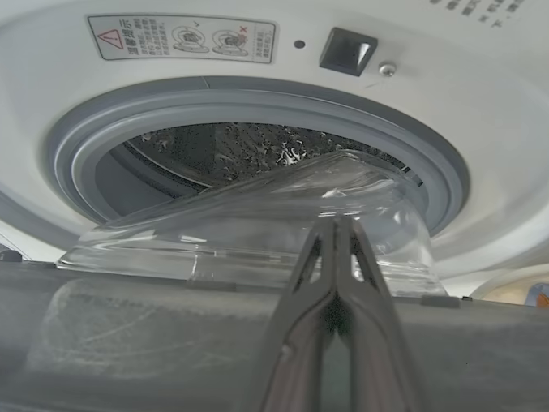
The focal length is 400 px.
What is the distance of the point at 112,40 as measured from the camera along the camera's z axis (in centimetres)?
18.5

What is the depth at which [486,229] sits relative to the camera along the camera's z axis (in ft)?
1.01

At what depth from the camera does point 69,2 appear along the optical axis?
0.484ft

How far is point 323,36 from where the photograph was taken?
153 millimetres

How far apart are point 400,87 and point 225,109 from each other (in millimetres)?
92

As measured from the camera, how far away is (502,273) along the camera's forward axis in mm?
374

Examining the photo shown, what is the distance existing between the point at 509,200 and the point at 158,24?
0.774 ft

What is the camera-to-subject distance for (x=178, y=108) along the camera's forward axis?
0.22 metres

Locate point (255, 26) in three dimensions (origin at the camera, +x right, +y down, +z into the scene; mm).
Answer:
(-8, -72, 158)

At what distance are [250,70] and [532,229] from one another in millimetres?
240

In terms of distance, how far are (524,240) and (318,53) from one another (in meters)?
0.25

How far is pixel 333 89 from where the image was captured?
0.618 ft

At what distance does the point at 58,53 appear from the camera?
0.20 m

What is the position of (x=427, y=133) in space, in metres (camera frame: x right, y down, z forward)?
(0.081, -0.038, 0.202)

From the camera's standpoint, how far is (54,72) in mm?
215

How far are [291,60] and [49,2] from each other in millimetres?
91

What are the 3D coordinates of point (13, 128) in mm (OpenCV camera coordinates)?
(-163, -50, 274)
